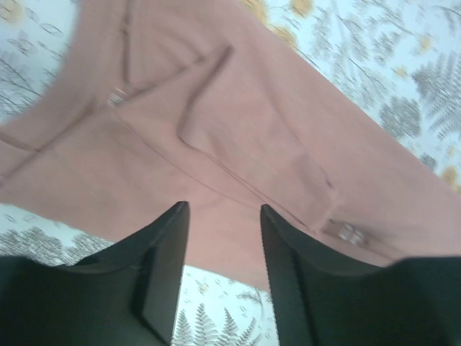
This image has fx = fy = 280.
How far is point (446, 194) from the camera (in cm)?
39.4
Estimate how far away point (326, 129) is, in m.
0.285
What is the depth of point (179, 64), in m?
0.219
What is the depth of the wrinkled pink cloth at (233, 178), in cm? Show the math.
Physical size: about 22.1 cm
Opposite edges: (205, 268), (278, 38)
Size in pixels = sqrt((278 - 205)^2 + (268 - 38)^2) = 241 px
Depth = focal length * physical size / size in pixels = 280 * 22.1 / 241 = 25.7 cm
